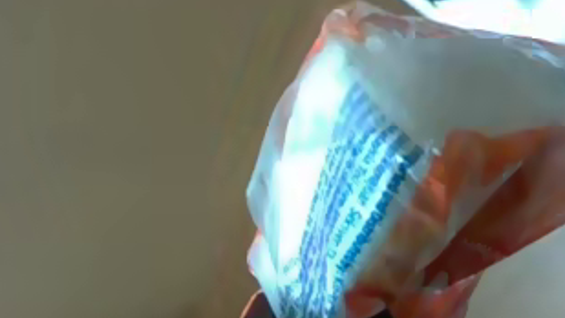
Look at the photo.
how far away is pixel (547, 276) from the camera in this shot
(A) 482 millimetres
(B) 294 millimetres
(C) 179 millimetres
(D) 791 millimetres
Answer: B
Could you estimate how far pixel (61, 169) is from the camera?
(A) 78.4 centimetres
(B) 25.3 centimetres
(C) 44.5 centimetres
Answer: C
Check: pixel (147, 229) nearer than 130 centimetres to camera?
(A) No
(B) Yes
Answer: B
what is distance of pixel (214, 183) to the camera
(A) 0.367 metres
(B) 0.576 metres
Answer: B
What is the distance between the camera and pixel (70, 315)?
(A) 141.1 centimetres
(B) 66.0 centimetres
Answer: B
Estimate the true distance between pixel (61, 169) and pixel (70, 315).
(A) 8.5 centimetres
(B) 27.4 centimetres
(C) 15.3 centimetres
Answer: B
